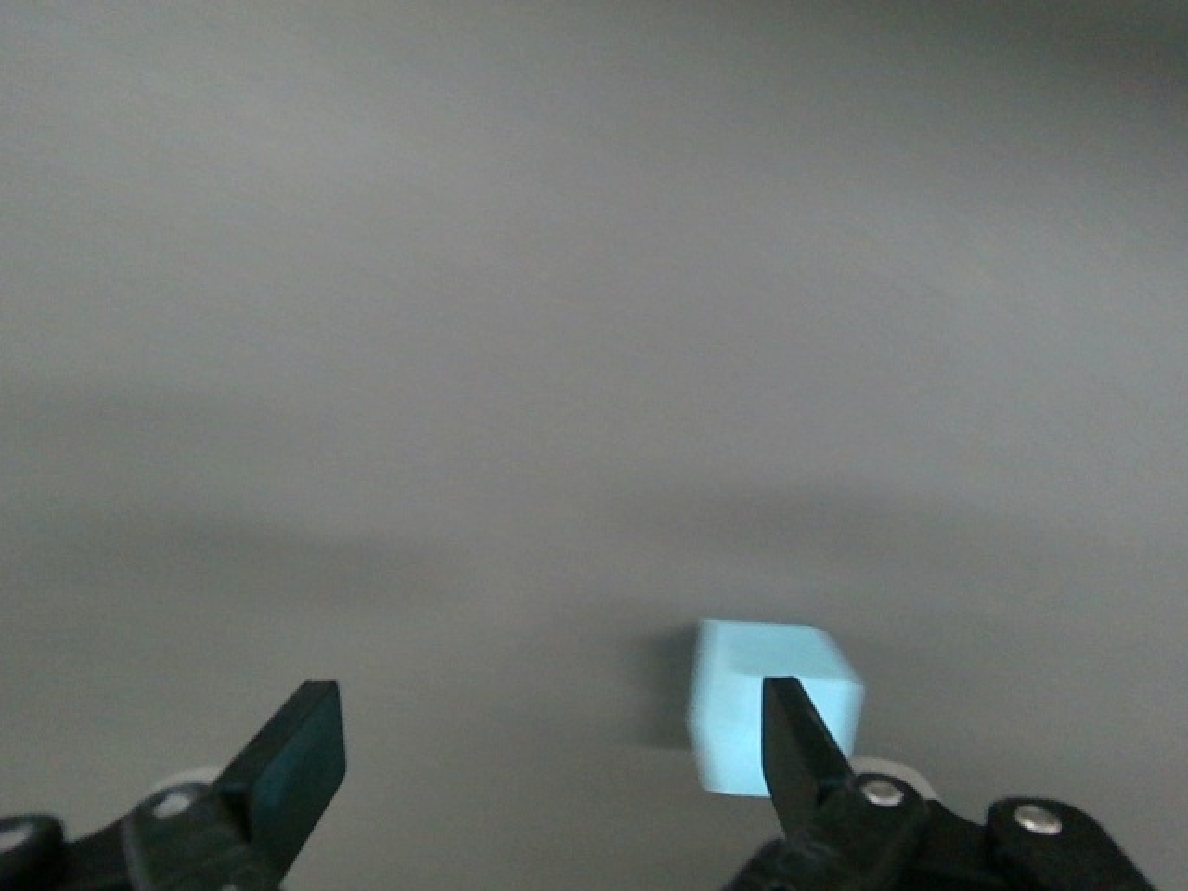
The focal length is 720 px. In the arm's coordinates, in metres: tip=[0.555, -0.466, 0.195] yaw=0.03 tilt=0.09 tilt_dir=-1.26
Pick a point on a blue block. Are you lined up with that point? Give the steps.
Blue block: pixel (739, 654)
Spot straight below the gripper: (569, 509)
Offset right in the picture ≈ 0.080 m
Offset up in the picture ≈ -0.064 m
Picture right, in the arm's axes = (cos(yaw), sin(yaw)) = (cos(0.03), sin(0.03)) = (1.000, 0.030)
Picture up, in the arm's axes = (-sin(yaw), cos(yaw)) = (-0.030, 1.000)
Move = offset right * picture right + offset up * picture up = 0.080 * (1.000, 0.030) + (-0.064) * (-0.030, 1.000) = (0.082, -0.062) m
Target = tip + move = (0.555, -0.466) + (0.082, -0.062) = (0.637, -0.528) m
Distance to move = sqrt(0.082^2 + (-0.062)^2) = 0.103 m
Lined up (within 0.02 m)? 0.103 >= 0.02, so no
